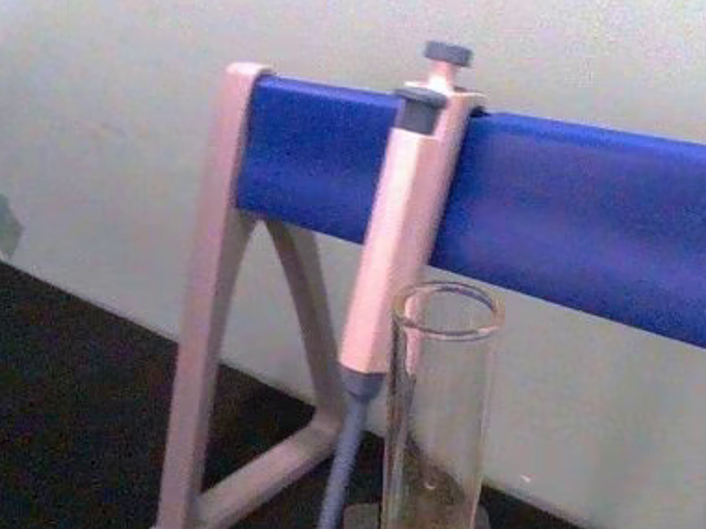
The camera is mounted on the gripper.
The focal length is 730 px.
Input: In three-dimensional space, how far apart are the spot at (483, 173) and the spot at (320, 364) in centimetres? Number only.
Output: 24.4
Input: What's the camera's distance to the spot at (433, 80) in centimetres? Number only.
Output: 28.8
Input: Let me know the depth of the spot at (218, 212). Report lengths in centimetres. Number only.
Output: 38.6
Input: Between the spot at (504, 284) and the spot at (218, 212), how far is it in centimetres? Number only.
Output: 16.4
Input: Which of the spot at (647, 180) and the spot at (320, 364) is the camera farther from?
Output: spot at (320, 364)
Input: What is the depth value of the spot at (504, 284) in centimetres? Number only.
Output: 29.5
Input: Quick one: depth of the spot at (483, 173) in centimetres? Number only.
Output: 29.6
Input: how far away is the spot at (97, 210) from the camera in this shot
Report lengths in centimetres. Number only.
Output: 70.5
